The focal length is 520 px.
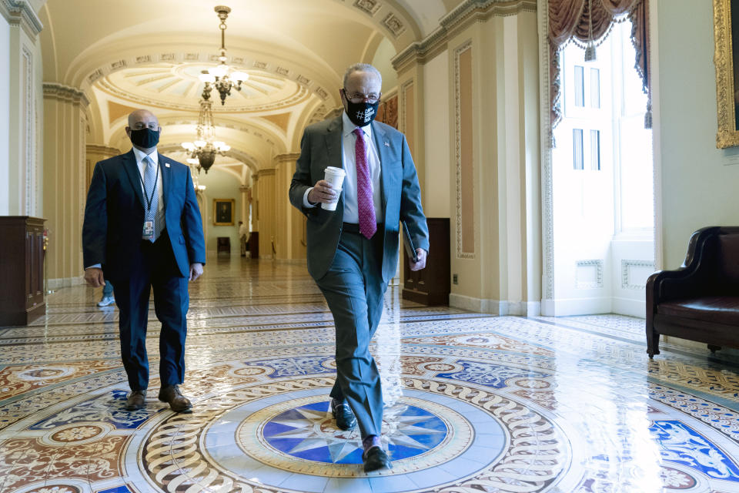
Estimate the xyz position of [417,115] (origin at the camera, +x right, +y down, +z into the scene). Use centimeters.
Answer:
(71, -192, 759)

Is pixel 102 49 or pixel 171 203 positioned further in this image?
pixel 102 49

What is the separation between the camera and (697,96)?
394 cm

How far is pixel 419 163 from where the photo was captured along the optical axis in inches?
300

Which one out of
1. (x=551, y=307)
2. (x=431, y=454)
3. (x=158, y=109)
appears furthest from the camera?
(x=158, y=109)

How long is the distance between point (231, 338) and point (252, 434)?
2393mm

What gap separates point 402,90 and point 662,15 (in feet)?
14.3

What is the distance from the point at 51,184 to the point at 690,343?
10513 mm

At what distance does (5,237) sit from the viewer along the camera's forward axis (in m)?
5.29

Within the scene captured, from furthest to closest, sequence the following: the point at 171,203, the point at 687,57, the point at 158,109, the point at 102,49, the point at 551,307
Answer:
the point at 158,109, the point at 102,49, the point at 551,307, the point at 687,57, the point at 171,203

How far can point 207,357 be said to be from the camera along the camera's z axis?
12.4ft

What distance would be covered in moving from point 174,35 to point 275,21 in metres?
2.28

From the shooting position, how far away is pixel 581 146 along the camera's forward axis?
19.3ft

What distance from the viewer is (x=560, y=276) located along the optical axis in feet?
18.9

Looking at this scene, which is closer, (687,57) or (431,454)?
(431,454)

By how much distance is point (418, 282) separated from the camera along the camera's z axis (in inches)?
275

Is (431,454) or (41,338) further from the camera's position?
(41,338)

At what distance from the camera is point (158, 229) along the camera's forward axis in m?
2.54

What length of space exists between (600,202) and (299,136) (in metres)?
12.5

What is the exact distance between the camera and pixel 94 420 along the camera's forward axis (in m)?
2.43

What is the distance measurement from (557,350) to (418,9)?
5330mm

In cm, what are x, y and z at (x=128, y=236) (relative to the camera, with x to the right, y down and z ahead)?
(-116, -5, 248)

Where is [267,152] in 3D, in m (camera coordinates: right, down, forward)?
(-4.06, -3.75, 20.55)
